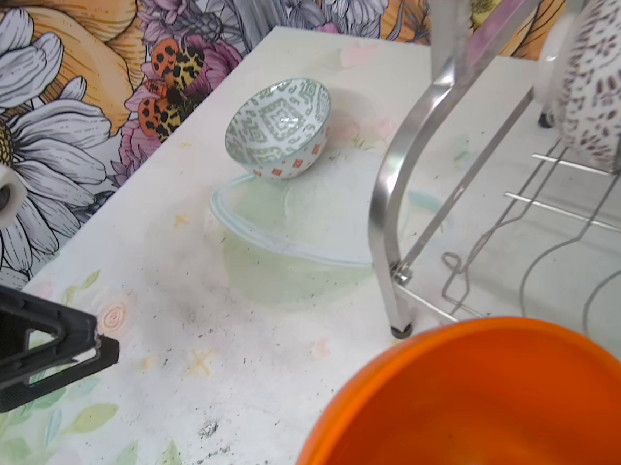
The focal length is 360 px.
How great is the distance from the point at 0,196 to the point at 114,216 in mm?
295

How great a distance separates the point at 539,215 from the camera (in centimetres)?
30.7

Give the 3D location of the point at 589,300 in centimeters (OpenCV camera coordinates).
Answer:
(19.1, 4.6, 25.8)

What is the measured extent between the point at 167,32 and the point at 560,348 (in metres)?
0.631

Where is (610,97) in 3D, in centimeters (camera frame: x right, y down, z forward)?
(15.4, -6.3, 20.8)

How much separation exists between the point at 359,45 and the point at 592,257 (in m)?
0.380

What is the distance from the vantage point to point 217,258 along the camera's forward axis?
387 mm

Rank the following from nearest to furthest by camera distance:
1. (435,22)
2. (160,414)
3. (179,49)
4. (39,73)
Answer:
1. (435,22)
2. (160,414)
3. (39,73)
4. (179,49)

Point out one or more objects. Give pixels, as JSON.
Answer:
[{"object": "plain orange bowl", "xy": [508, 447]}]

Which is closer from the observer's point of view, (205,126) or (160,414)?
(160,414)

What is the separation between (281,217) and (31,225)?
0.396 meters

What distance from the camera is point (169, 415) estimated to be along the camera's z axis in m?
0.299

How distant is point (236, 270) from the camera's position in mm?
369

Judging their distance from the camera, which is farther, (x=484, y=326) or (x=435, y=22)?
(x=435, y=22)

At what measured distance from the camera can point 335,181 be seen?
1.305ft

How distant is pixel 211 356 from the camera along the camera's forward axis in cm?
32.0

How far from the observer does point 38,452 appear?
31.6cm

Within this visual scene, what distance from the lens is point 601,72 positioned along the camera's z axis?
21.0 centimetres
